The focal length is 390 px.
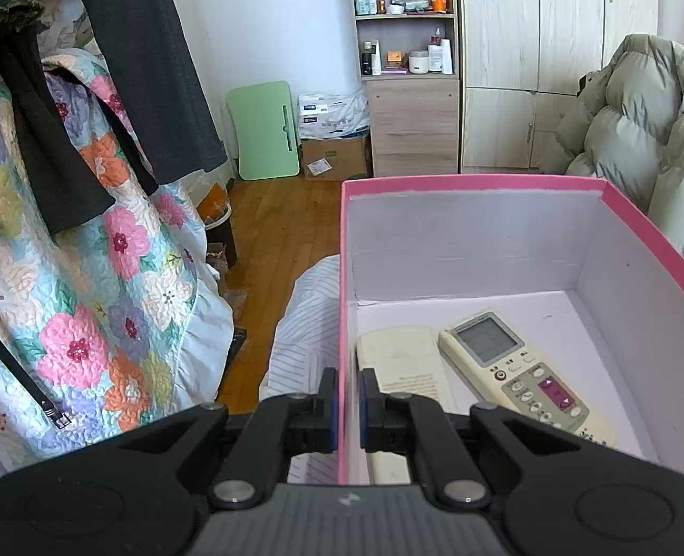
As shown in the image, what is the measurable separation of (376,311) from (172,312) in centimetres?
77.9

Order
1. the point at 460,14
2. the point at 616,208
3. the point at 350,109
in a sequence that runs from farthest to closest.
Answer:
the point at 350,109
the point at 460,14
the point at 616,208

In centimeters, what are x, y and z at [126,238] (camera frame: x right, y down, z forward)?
(-50.7, -9.5, 82.6)

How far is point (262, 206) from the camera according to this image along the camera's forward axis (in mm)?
2042

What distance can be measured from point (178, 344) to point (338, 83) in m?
1.638

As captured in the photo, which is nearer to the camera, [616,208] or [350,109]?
[616,208]

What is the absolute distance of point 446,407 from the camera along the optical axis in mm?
222

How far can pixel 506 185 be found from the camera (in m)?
0.254

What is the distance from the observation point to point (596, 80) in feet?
3.051

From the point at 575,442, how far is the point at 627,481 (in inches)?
0.65

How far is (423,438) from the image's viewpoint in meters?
0.076

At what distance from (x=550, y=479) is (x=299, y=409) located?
6.3cm

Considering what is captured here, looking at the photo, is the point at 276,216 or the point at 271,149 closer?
the point at 276,216

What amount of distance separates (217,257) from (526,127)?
5.177 ft

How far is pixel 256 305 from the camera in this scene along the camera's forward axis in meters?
1.426

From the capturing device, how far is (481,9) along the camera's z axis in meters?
1.396

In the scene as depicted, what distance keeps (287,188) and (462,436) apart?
2190 mm

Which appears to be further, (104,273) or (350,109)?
(350,109)

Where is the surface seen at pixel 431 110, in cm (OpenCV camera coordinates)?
(43.3, -81.5, 175.9)

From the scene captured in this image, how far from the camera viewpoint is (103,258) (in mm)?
747

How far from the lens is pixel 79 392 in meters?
0.577

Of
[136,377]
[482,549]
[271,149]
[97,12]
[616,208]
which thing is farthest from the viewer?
[271,149]

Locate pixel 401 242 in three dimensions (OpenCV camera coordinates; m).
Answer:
(0.043, -0.026, 0.286)
